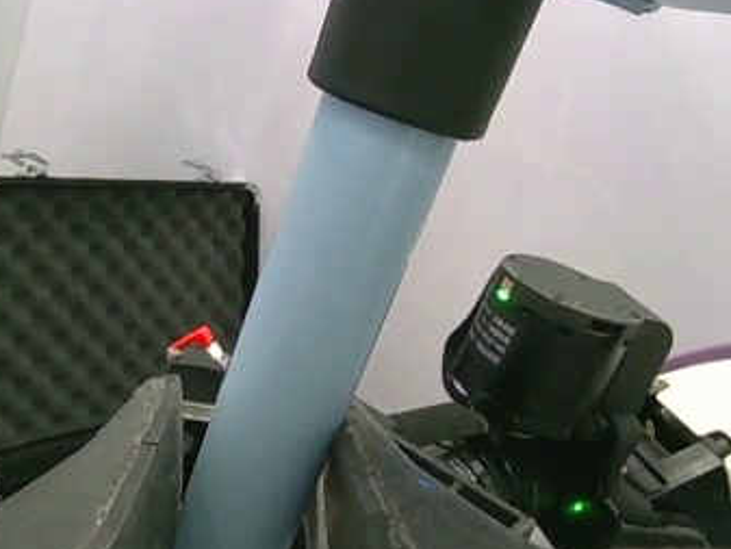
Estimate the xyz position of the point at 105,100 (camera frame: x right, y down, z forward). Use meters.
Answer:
(-0.248, -0.165, 0.793)

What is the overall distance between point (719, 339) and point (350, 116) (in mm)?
719

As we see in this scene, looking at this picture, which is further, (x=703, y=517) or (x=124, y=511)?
(x=703, y=517)

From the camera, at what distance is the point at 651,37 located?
27.71 inches

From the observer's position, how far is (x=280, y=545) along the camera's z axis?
130mm

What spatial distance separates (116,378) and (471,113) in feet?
2.023

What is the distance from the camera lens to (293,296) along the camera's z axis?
0.383 feet

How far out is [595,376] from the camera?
1.053ft

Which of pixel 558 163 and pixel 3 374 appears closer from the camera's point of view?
pixel 3 374

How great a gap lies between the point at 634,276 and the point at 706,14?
21.4 cm

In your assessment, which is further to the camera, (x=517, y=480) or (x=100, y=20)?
(x=100, y=20)

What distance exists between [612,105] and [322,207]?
2.152ft

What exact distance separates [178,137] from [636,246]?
418mm

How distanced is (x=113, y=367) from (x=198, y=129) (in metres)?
0.244

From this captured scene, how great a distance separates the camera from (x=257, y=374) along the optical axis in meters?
0.121

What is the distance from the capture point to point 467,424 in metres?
0.336

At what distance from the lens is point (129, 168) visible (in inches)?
31.77

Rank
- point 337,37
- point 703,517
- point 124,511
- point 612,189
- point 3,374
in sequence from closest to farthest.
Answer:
point 124,511, point 337,37, point 703,517, point 3,374, point 612,189

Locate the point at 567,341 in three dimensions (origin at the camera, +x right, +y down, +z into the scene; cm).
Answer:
(7.1, 2.4, 31.3)

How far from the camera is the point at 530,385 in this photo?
1.051 feet

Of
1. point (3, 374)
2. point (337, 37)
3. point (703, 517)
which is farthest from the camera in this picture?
point (3, 374)

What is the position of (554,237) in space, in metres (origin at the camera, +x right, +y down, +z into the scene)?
(0.160, -0.031, 0.758)

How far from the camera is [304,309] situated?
0.117m
